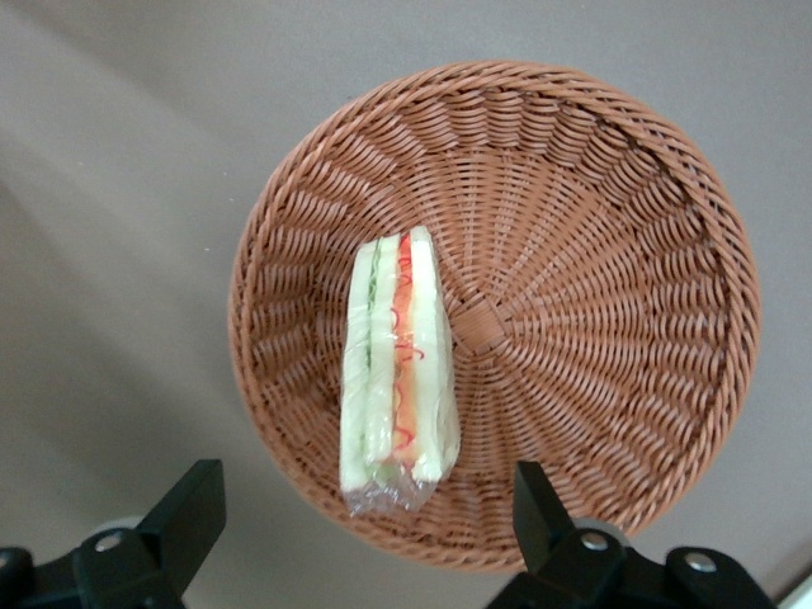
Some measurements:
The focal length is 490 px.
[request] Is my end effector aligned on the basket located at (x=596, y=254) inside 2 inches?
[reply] No.
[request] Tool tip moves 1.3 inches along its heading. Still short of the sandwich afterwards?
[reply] Yes.
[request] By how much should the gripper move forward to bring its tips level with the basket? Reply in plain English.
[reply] Looks like 6 inches.
